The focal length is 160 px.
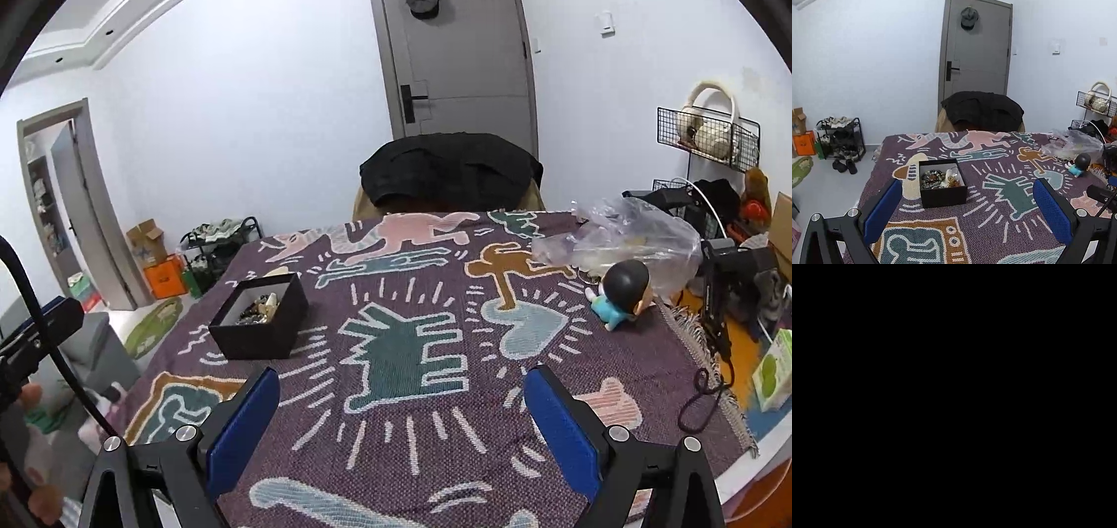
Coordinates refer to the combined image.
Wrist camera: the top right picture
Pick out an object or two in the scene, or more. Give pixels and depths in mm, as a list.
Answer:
- jewelry [937, 179]: 401 mm
- black box [943, 194]: 321 mm

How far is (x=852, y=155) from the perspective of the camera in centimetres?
160.6

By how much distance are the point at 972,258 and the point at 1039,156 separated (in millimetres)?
487

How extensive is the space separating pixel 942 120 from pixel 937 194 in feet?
1.931

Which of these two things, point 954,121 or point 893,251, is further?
point 954,121

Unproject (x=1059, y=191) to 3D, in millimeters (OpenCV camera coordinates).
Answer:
(308, 177, 362)

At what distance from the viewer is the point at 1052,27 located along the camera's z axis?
96.2cm

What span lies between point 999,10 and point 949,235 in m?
2.236

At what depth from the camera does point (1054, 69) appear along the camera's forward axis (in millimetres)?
1073

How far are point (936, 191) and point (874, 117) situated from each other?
5.827 feet

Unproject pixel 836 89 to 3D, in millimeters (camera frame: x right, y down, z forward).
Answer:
(-1522, -534, 1522)

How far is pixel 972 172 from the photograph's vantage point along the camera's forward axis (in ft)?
1.540

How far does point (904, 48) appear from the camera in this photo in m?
1.544

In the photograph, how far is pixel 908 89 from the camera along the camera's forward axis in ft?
5.712

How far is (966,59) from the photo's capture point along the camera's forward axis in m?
1.721

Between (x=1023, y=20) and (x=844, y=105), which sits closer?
(x=1023, y=20)

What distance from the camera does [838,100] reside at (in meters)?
1.582

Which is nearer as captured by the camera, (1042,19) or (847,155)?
(1042,19)
